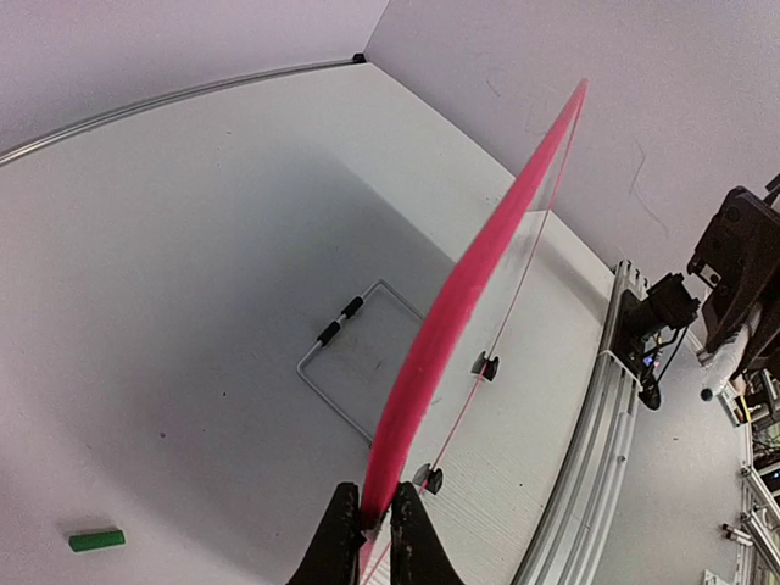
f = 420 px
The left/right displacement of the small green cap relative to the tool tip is 202 millimeters left.
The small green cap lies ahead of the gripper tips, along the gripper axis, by 49 millimeters.
